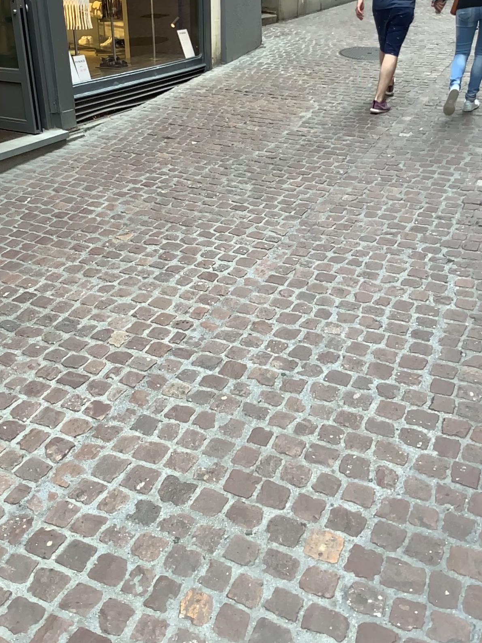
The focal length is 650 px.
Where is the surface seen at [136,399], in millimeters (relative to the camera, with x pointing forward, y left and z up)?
(2467, 396, -295)

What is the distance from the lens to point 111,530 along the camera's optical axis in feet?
6.35

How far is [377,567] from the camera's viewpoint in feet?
5.91

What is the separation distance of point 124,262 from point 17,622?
2015mm

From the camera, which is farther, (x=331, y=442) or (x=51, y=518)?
(x=331, y=442)

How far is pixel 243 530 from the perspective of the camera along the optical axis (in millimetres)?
1917

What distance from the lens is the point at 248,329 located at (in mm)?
2838

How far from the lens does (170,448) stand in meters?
2.24

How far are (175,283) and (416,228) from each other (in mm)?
1444

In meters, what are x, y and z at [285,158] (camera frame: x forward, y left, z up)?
(4.73, -0.33, 1.20)

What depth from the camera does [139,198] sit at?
163 inches

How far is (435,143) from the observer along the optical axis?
4877 mm

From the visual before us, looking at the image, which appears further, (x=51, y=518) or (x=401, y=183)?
(x=401, y=183)

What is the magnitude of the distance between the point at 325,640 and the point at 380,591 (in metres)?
0.20

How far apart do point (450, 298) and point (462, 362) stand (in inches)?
20.0

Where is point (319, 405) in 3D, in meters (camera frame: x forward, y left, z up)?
(2.39, -0.29, -0.31)

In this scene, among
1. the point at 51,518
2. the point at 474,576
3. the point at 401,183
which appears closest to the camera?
the point at 474,576

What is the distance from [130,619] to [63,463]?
0.65 metres

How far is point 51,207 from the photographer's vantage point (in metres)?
4.03

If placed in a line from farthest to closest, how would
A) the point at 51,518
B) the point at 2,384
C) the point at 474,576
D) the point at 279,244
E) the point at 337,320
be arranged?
the point at 279,244 > the point at 337,320 > the point at 2,384 > the point at 51,518 > the point at 474,576

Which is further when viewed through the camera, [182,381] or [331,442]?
[182,381]

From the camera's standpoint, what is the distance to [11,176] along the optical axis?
14.7ft

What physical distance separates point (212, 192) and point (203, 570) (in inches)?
112
